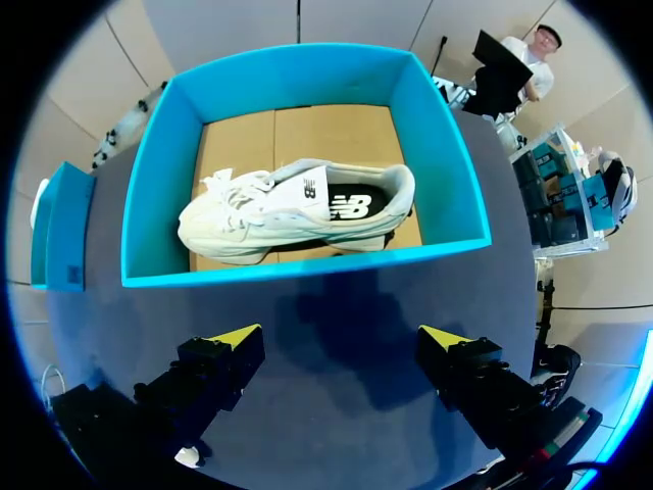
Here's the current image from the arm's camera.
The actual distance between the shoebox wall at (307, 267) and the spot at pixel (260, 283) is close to 15.8 centimetres.
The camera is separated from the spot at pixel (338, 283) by 29.1 centimetres.
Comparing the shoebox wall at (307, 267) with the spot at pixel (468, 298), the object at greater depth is the spot at pixel (468, 298).
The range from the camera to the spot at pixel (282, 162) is 30.1 centimetres.
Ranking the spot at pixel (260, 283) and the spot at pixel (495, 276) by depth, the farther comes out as the spot at pixel (495, 276).
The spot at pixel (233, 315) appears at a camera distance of 26.8 centimetres.
